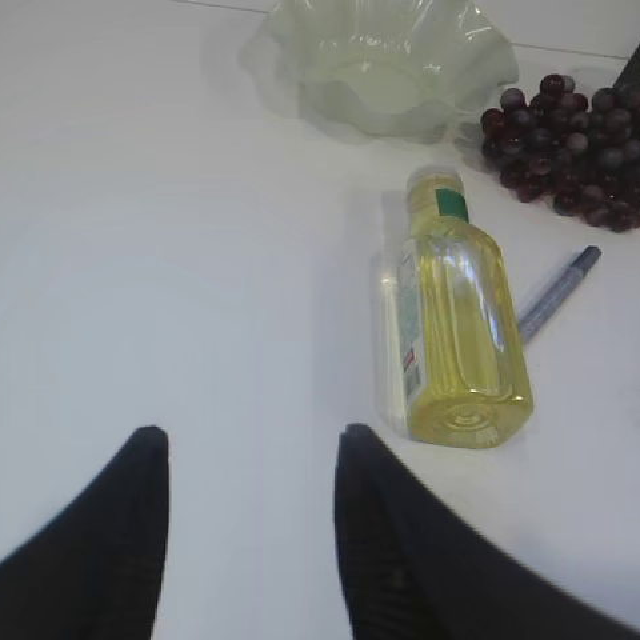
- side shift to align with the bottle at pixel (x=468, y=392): 12 cm to the right
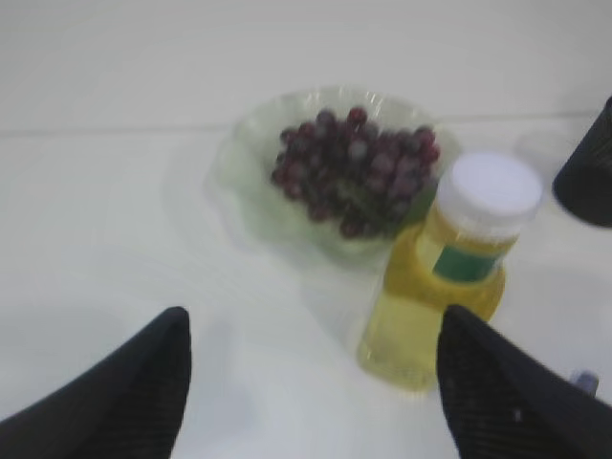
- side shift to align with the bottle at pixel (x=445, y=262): 6 cm to the right
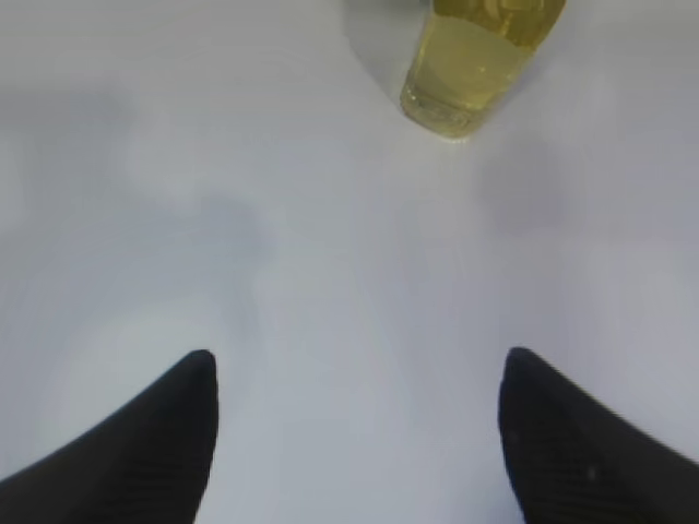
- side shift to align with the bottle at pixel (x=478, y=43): 6 cm to the right
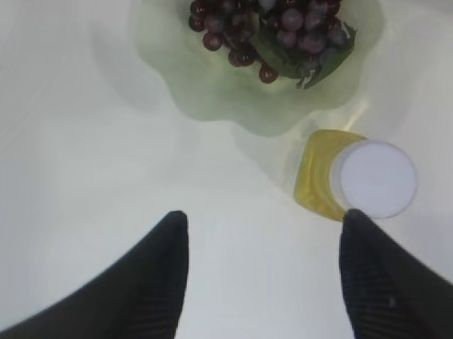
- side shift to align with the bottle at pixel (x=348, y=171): 4 cm to the right
